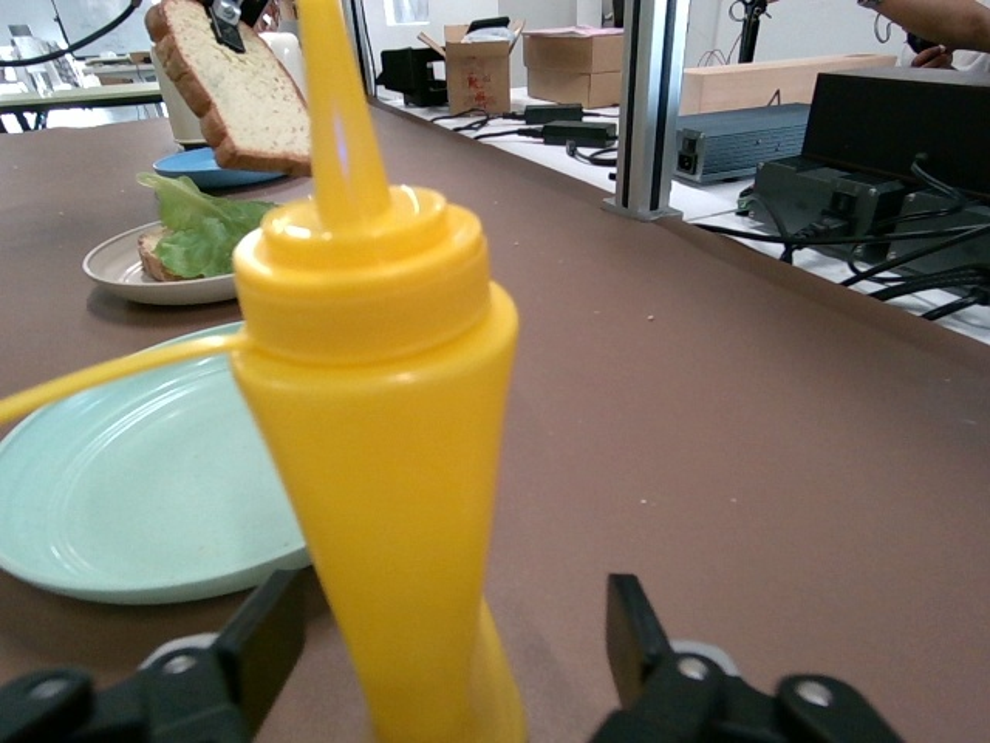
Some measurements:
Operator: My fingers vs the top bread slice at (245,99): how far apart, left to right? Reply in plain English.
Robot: Compared with the fingertips, the top bread slice at (245,99) sits off to the side by 170 millimeters left.
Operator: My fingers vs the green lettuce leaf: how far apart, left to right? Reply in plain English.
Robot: Compared with the fingertips, the green lettuce leaf sits off to the side by 212 millimeters left.
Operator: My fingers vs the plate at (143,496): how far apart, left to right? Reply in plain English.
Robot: Compared with the fingertips, the plate at (143,496) sits off to the side by 140 millimeters left.
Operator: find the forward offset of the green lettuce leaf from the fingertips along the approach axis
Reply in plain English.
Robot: For the fingertips to be even with the green lettuce leaf, the arm must advance 318 millimeters.
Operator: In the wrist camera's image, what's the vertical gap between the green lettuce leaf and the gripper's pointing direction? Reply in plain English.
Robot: On the wrist cam picture, the green lettuce leaf is away from where the fingers aim, vertically, by 140 millimeters up.
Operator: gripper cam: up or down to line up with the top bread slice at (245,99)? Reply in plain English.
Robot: From the wrist cam's viewpoint, getting the tool on the top bread slice at (245,99) means going up.
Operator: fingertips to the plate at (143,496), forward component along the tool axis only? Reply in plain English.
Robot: The approach-axis offset between the TCP and the plate at (143,496) is 91 millimeters.
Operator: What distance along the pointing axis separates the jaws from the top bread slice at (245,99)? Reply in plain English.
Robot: To be level with the top bread slice at (245,99), the gripper must still advance 295 millimeters.
